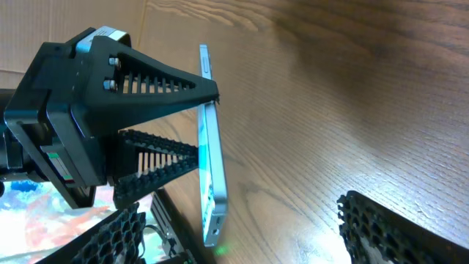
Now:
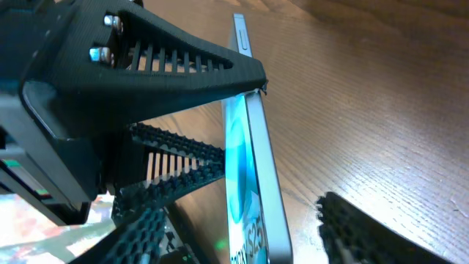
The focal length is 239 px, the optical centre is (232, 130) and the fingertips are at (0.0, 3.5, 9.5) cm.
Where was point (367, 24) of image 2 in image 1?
[342, 44]
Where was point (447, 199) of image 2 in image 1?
[412, 201]
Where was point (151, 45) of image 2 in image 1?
[139, 74]
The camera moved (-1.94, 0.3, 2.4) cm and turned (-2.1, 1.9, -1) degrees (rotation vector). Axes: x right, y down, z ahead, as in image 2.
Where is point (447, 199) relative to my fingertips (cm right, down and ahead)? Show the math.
In image 1: (412, 201)
Lens distortion: small
Without the rotation = (412, 201) rotated by (2.1, -1.9, 1) degrees = (397, 193)
Disparity in x = 397 - 447 = -50 px
Pixels from centre = 397 - 232 = 165 px
Depth = (focal length * move right - pixels from centre * move ahead) / disparity = (239 * (-1.94) - 165 * 2.4) / (-50) = (-463.66 - 396) / (-50) = -859.66 / (-50) = 17.2 cm
Right of the camera ≈ 15.7 cm
Down from the camera ≈ 5.0 cm
From the fingertips = (right, down, depth) - fingertips = (15.7, 5.0, 17.2) - (0.0, 3.5, 9.5) = (15.7, 1.5, 7.7) cm
Between the fingers? no
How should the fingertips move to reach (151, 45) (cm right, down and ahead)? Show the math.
In image 1: (139, 74)
Lens distortion: small
Without the rotation = (139, 74) rotated by (2.1, -1.9, 1) degrees = (130, 62)
Disparity in x = 130 - 151 = -21 px
Pixels from centre = 130 - 232 = -102 px
Depth = (focal length * move right - pixels from centre * move ahead) / disparity = (239 * (-1.94) - (-102) * 2.4) / (-21) = (-463.66 - (-244.8)) / (-21) = -218.86 / (-21) = 10.4 cm
Right of the camera = (x - centre x) * depth / focal length = (151 - 232) * 10.4 / 239 = -3.5 cm
Down from the camera = (y - centre y) * depth / focal length = (45 - 130) * 10.4 / 239 = -3.7 cm
From the fingertips = (right, down, depth) - fingertips = (-3.5, -3.7, 10.4) - (0.0, 3.5, 9.5) = (-3.5, -7.2, 0.9) cm
Between the fingers? no
